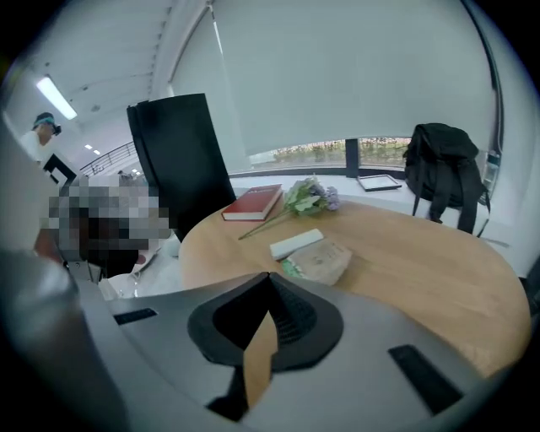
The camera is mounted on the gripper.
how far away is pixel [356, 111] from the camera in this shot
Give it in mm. 472
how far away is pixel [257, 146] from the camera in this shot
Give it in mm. 952
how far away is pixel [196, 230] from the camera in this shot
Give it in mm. 444
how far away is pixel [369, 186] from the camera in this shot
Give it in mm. 520
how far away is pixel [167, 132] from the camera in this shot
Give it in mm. 429
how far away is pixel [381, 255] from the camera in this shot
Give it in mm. 186
